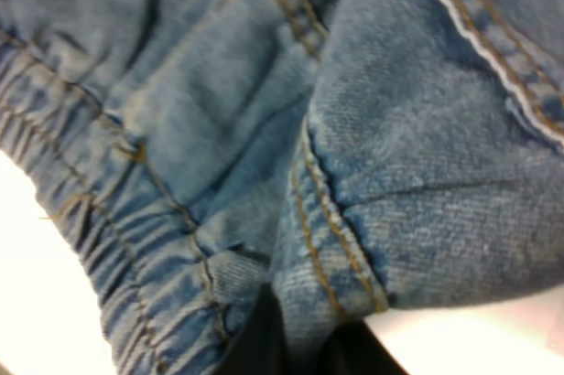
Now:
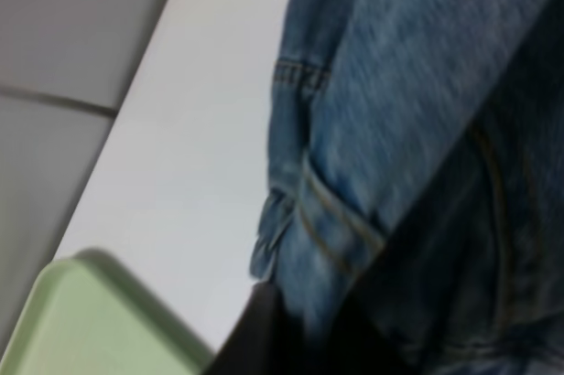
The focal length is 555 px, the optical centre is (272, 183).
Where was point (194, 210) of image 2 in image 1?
out of view
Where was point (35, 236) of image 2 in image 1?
out of view
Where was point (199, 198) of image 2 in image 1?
out of view
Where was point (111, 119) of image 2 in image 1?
out of view
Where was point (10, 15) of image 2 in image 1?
out of view
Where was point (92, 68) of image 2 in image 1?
out of view
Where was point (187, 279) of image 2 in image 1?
out of view
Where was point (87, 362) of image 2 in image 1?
out of view
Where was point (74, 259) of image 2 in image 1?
out of view
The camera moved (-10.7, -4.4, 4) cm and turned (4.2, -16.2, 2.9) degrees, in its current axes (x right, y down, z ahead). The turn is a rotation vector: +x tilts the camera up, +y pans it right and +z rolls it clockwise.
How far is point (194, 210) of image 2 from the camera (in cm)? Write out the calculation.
In image 1: out of view, so can't triangulate
Depth by eye: about 28.3 cm
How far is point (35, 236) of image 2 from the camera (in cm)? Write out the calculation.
In image 1: out of view, so can't triangulate
Depth by eye: about 33.8 cm
